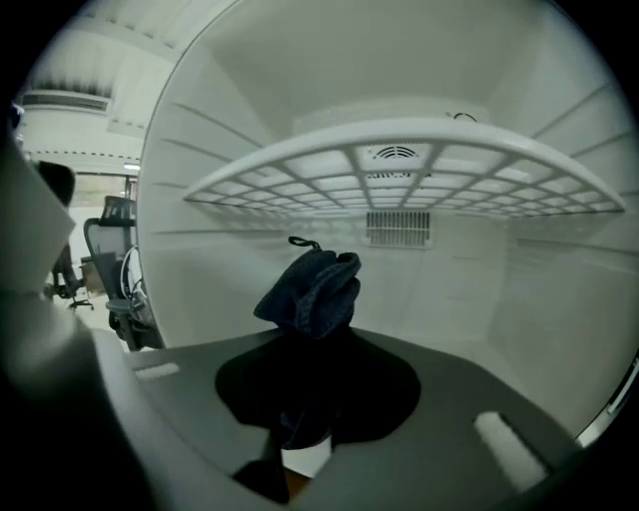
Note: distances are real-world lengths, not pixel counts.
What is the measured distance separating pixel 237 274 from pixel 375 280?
0.620 feet

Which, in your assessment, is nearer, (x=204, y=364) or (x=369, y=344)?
(x=204, y=364)

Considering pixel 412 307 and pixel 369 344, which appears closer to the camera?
pixel 369 344

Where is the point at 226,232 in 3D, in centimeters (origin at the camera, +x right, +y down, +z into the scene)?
(-10.3, -2.2, 14.5)

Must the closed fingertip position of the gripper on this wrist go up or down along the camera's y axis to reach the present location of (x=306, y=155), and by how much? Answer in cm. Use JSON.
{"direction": "up", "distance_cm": 9.4}

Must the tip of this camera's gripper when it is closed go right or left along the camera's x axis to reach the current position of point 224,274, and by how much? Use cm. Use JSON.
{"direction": "left", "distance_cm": 9.7}

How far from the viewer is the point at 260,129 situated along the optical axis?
0.17 m

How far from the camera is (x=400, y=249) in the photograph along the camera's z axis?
20.0 centimetres

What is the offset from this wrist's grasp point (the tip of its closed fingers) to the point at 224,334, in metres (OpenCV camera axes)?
(-0.100, 0.038, 0.030)

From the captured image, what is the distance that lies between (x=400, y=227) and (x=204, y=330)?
26.7 cm

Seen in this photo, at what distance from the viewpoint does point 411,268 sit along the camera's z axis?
196mm

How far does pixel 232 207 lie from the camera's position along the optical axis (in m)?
0.15

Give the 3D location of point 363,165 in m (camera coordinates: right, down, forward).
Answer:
(0.022, -0.046, 0.072)

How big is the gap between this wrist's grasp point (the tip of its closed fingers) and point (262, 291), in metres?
0.12

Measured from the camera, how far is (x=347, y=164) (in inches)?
2.89

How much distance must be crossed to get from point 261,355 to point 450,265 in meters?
0.24

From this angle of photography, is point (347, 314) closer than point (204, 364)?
No

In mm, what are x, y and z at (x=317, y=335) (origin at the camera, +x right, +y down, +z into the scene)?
(-3, 50, 83)

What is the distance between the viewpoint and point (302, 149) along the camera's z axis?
2.13 inches

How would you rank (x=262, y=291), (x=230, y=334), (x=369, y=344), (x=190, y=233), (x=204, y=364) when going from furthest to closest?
(x=262, y=291)
(x=230, y=334)
(x=190, y=233)
(x=369, y=344)
(x=204, y=364)

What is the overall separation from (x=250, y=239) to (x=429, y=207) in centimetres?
22.4

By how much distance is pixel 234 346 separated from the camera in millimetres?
64

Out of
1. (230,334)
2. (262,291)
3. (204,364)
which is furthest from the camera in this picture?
(262,291)

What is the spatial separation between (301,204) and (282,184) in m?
0.08

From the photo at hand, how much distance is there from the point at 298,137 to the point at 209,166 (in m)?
0.13

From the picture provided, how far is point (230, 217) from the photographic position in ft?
0.49

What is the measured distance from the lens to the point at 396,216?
0.20m
